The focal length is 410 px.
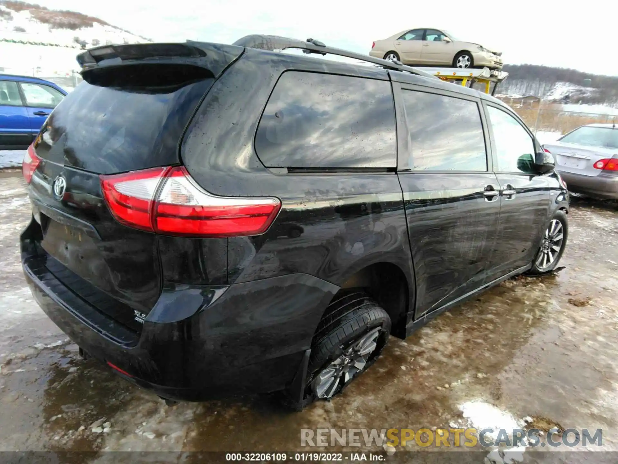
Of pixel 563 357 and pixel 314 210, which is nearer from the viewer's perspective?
pixel 314 210

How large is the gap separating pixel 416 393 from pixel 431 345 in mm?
605

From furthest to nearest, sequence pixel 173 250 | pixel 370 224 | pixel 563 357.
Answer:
1. pixel 563 357
2. pixel 370 224
3. pixel 173 250

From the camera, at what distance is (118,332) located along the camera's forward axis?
173 centimetres

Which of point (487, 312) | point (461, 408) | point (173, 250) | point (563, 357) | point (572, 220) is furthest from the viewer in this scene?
point (572, 220)

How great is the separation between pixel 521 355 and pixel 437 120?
1.81 metres

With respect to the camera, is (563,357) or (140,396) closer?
(140,396)

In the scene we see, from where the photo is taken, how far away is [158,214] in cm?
150

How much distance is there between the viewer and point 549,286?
4266mm

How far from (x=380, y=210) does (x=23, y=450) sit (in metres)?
2.06

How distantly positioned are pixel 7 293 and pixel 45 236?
5.21ft

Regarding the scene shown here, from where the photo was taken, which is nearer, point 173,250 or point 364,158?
point 173,250

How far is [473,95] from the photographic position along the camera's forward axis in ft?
9.89

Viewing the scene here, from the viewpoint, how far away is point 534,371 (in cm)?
279

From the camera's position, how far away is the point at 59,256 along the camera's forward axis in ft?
6.80

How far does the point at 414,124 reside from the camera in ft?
7.97

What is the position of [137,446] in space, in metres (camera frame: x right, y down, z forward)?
(-0.83, 1.04, 1.96)

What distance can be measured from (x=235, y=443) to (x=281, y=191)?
1288 millimetres

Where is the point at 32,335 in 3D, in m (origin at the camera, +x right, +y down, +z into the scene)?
(-1.89, 0.71, 2.77)

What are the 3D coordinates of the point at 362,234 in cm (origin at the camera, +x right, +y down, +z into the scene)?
(26, 1, 197)

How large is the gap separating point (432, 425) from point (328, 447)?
614 mm

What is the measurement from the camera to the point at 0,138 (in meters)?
7.83

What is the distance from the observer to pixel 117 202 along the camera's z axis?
158cm
